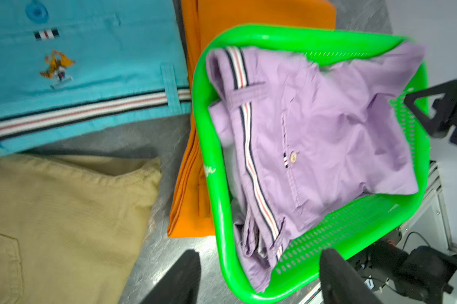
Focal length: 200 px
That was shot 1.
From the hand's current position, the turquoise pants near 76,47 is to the left.
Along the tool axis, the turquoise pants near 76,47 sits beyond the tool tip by sixteen centimetres.
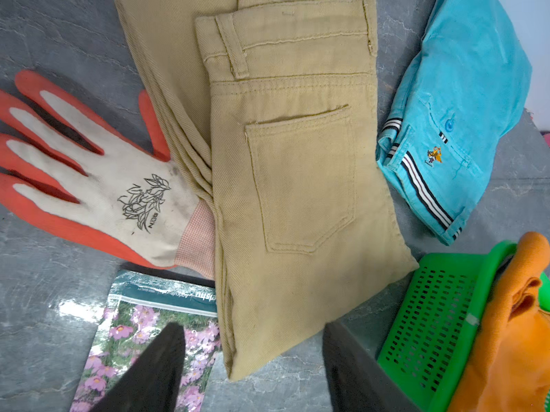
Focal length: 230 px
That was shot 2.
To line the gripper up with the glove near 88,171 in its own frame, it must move three centimetres up.
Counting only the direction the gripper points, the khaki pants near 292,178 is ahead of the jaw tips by fifteen centimetres.
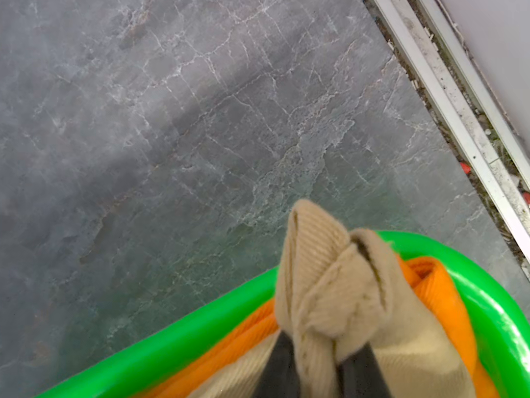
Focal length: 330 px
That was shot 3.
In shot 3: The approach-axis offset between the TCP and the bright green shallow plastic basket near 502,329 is two centimetres.
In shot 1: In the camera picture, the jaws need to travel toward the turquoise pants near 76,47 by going up.
